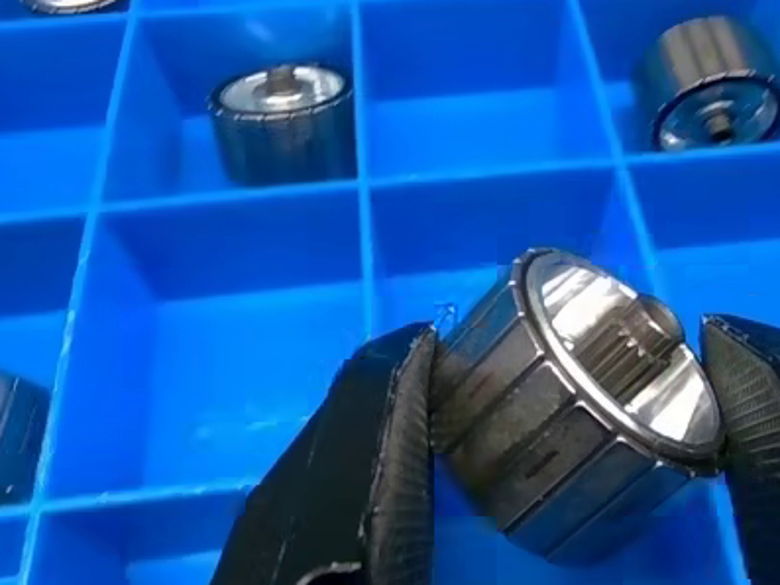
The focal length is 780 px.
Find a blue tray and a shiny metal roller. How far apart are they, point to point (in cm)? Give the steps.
Blue tray: pixel (61, 238), depth ≈ 15.0 cm
Shiny metal roller: pixel (572, 401), depth ≈ 9.2 cm
Difference across the image ≈ 9.6 cm
Depth difference = 15.0 - 9.2 = 5.8 cm
Distance = sqrt(difference across the image^2 + depth difference^2) = sqrt(9.6^2 + 5.8^2) = 11.2 cm
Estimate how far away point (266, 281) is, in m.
0.171
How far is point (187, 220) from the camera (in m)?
0.152
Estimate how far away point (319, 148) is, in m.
0.175
